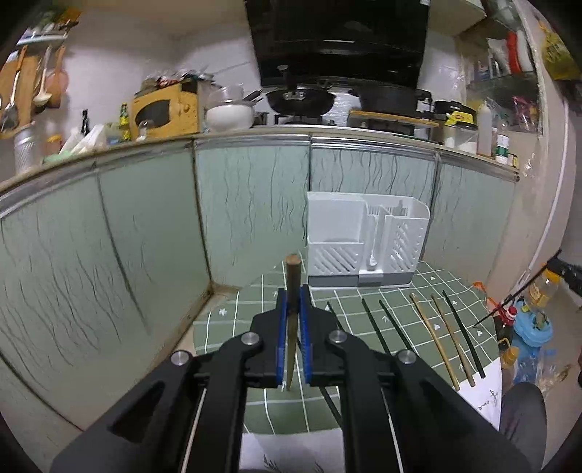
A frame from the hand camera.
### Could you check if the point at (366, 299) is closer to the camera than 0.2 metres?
nope

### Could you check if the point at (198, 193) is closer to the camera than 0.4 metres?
nope

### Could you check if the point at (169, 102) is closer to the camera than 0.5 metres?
nope

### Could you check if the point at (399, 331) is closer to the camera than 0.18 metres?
nope

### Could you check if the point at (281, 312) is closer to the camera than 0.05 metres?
nope

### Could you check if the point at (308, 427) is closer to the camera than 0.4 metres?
yep

